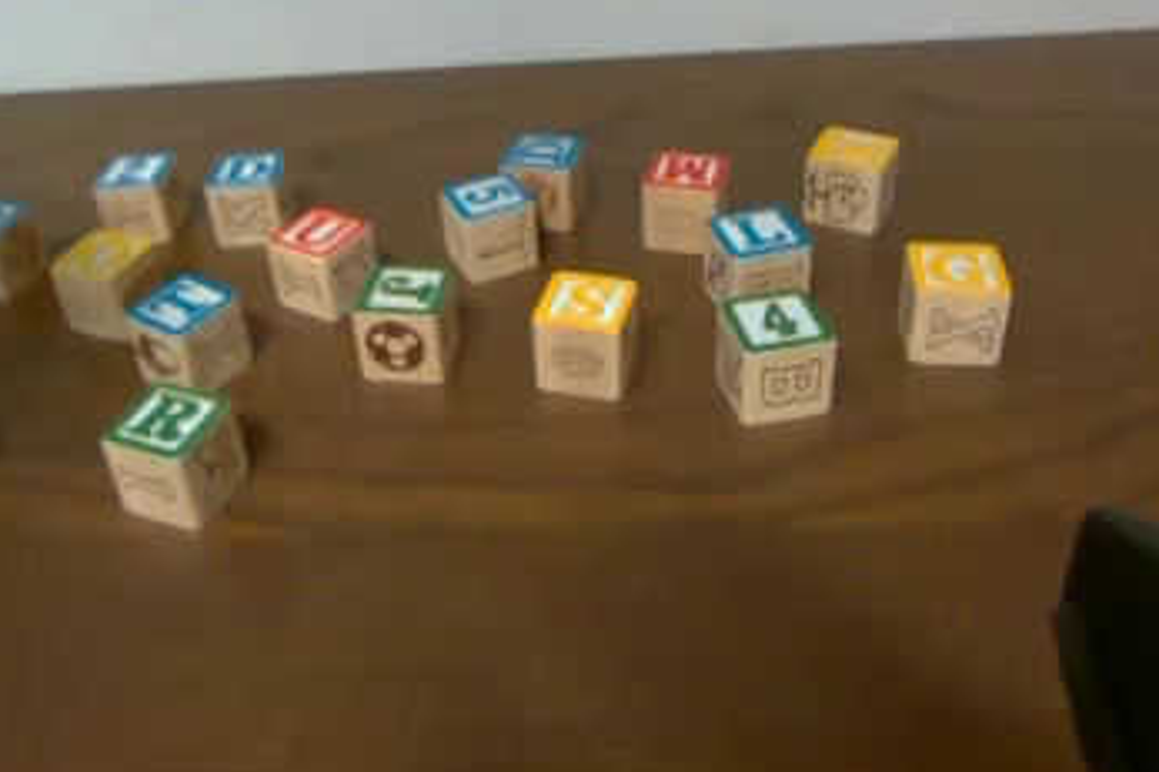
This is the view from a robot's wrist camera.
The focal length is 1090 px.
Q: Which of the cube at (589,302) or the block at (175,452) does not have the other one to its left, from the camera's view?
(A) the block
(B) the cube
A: A
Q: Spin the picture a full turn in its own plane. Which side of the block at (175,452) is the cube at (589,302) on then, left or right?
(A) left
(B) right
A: B
